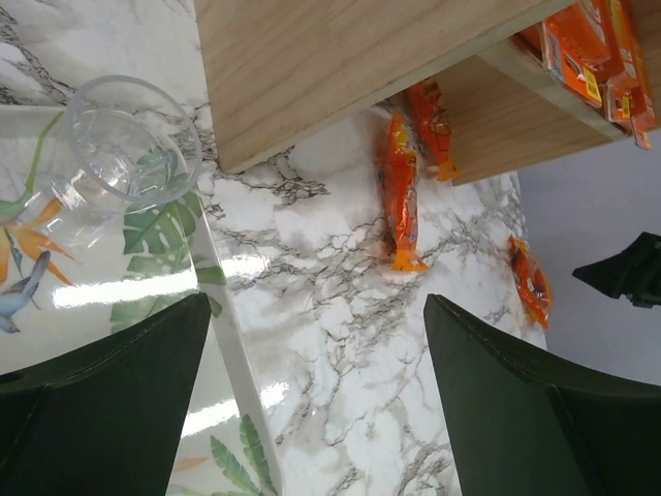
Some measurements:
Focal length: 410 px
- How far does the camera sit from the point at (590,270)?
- 60.9 centimeters
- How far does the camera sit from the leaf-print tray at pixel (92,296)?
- 23.1 centimeters
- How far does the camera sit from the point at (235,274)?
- 31.0 centimeters
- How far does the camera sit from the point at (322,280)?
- 37.5 centimeters
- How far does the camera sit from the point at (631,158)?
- 71.4 centimeters
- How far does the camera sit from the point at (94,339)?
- 22.9 centimeters
